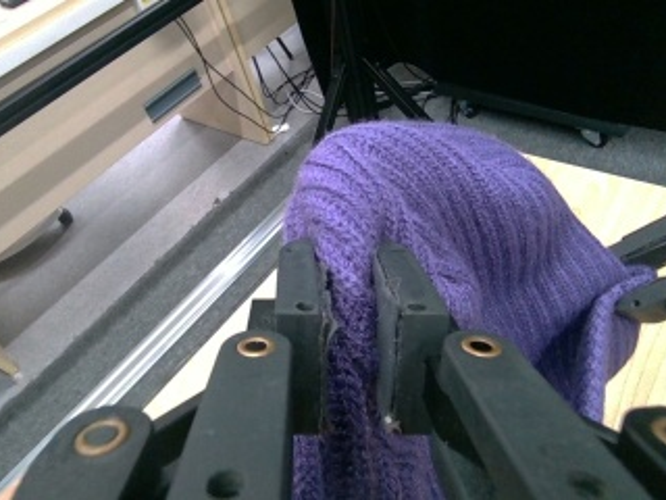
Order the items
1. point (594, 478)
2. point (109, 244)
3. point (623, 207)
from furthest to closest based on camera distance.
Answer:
point (109, 244) > point (623, 207) > point (594, 478)

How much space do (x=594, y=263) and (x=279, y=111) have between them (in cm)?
175.7

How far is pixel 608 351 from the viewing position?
0.19m

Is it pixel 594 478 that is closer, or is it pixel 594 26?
pixel 594 478

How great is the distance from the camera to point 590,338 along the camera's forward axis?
0.19 m

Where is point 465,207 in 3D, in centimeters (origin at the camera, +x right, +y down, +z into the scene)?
(3.8, -1.2, 13.4)

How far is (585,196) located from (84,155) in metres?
1.20

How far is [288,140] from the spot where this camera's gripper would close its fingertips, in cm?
164.4

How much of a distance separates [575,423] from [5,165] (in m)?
1.32

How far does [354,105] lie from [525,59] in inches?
20.27

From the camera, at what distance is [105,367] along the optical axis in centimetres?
121.6

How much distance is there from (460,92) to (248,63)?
723mm

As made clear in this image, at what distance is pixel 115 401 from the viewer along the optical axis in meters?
1.15

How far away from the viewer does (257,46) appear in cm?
152.5

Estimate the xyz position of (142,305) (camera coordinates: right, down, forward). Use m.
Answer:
(-0.582, 0.168, 1.331)

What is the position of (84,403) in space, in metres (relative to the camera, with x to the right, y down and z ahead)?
(-0.671, 0.413, 1.159)

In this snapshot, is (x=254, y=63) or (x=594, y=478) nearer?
(x=594, y=478)

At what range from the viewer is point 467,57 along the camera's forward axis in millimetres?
1442

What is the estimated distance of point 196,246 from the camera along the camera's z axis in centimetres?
144.0

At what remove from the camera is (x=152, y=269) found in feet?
4.63

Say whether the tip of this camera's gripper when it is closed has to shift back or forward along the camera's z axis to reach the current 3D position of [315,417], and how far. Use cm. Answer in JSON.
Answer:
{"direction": "back", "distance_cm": 3.2}

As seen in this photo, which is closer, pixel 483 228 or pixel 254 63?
pixel 483 228

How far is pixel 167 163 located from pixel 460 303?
71.73 inches

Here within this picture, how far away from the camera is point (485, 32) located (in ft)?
4.40

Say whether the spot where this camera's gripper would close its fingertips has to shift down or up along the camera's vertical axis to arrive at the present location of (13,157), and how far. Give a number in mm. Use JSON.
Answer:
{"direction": "up", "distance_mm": 239}

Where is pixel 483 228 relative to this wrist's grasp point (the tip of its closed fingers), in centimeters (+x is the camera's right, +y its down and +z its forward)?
(4.5, -1.4, 2.6)

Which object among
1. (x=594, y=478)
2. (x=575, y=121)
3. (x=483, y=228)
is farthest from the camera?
(x=575, y=121)
